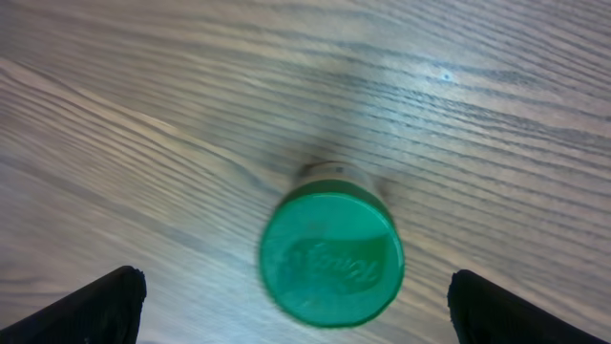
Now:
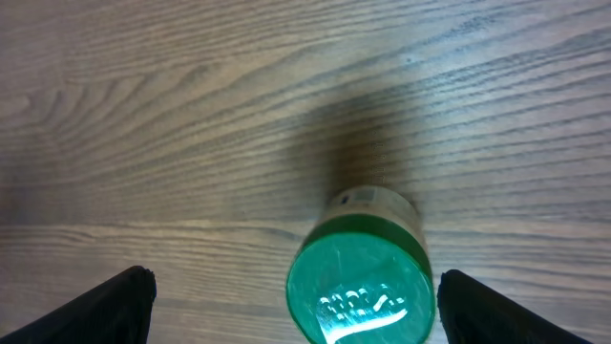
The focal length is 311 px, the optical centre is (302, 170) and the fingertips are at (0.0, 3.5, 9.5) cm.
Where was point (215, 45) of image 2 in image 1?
out of view
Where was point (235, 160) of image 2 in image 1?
[237, 81]
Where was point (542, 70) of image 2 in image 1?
[537, 142]
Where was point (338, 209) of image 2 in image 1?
[336, 175]
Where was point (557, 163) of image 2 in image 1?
[506, 220]
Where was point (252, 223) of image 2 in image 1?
[222, 151]
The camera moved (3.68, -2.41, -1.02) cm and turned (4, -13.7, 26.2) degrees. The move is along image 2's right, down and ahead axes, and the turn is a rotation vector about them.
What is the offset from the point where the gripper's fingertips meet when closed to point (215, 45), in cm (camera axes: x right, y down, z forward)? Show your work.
Match in image 1: out of view, so can't triangulate
Depth by eye ~ 21.9 cm
Right of the camera = (x - centre x) * depth / focal length = (215 - 302) * 21.9 / 311 = -6.1 cm
Down from the camera = (y - centre y) * depth / focal length = (45 - 170) * 21.9 / 311 = -8.8 cm
From the fingertips = (right, down, depth) - fingertips = (-6.1, -8.8, 21.9) - (0.0, 3.5, 9.5) = (-6.1, -12.3, 12.4) cm
Between the fingers? no
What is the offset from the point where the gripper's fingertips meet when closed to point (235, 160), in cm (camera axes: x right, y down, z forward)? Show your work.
Match in image 1: (237, 81)
Lens distortion: small
Without the rotation = (237, 81) rotated by (-4, 13.7, -26.2) degrees = (284, 126)
Shift in x = 284 - 235 = 49 px
Pixels from centre = 284 - 302 = -18 px
Depth = (focal length * move right - pixels from centre * move ahead) / shift = (311 * 3.68 - (-18) * (-1.02)) / 49 = (1144.48 - 18.36) / 49 = 1126.12 / 49 = 23.0 cm
Right of the camera = (x - centre x) * depth / focal length = (235 - 302) * 23.0 / 311 = -5.0 cm
Down from the camera = (y - centre y) * depth / focal length = (160 - 170) * 23.0 / 311 = -0.7 cm
From the fingertips = (right, down, depth) - fingertips = (-5.0, -0.7, 23.0) - (0.0, 3.5, 9.5) = (-5.0, -4.2, 13.5) cm
Between the fingers? no
